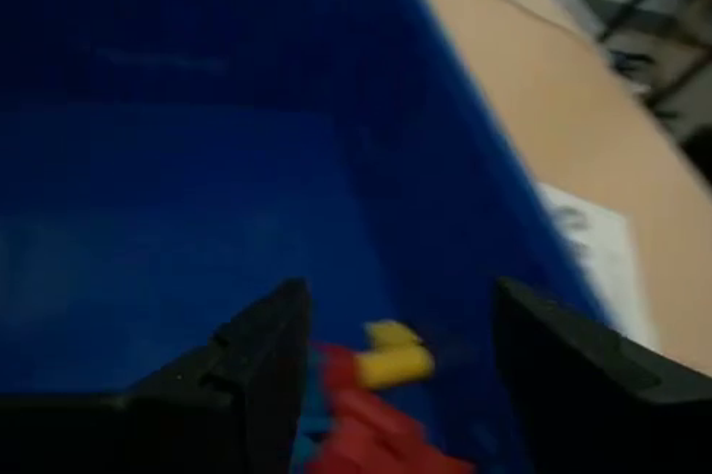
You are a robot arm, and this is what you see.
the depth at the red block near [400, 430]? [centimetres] ~38.6 centimetres.
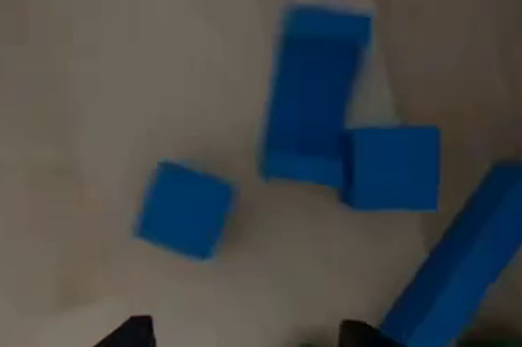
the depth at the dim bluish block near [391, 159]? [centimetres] ~20.0 centimetres.
